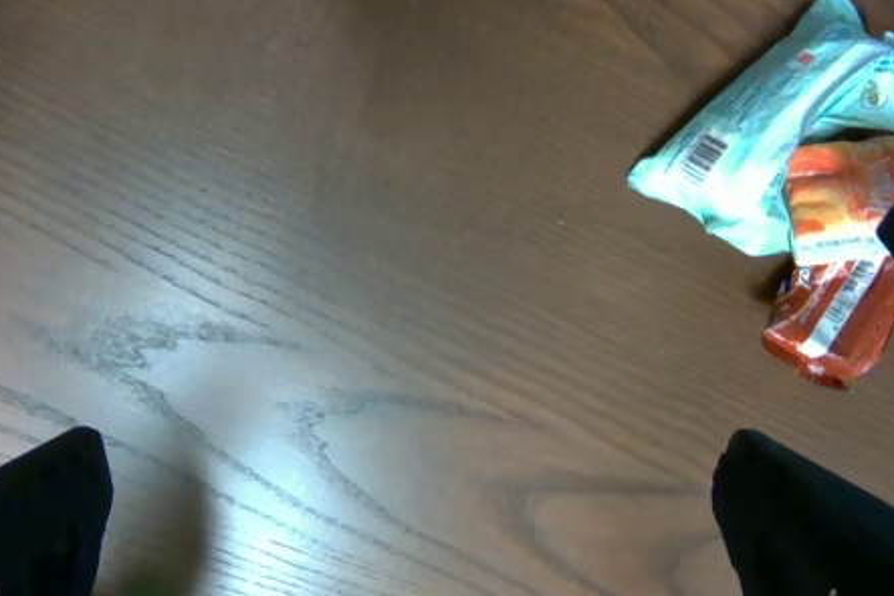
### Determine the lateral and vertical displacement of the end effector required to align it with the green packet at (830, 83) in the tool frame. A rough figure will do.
Jog 172 mm to the right and 10 mm up.

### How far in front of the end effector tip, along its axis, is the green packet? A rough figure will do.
It's 196 mm.

